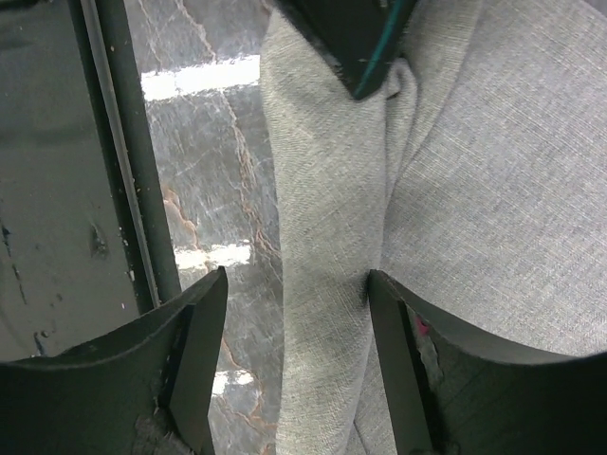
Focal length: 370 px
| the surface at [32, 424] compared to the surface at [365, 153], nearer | The surface at [32, 424] |
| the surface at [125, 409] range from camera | 6.5 centimetres |
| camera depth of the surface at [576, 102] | 16.2 centimetres |
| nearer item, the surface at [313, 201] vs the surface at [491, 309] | The surface at [313, 201] |
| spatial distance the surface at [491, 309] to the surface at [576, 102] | 10.2 centimetres |
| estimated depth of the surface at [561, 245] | 17.5 centimetres |
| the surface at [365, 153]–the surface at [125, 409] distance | 12.2 centimetres |
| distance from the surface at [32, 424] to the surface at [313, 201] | 12.2 centimetres |
